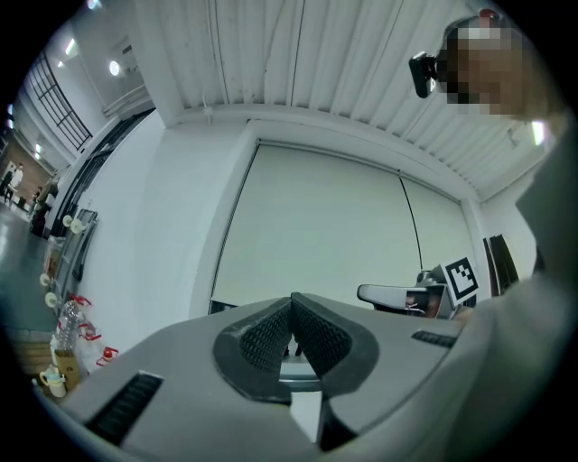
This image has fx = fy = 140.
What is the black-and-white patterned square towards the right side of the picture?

It is a printed square marker, like the kind a camera can use for tracking.

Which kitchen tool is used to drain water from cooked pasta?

A colander

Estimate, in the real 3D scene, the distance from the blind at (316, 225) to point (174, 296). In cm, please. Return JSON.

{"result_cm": 96.3}

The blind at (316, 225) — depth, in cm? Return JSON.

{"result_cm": 94.8}

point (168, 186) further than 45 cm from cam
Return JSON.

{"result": true}

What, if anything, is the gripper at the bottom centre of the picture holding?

Nothing that can be clearly seen

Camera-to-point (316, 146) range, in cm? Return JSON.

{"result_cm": 120.0}

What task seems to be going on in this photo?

It isn't clear, but a person seems to be handling a device with a black-and-white square marker near a grey surface.

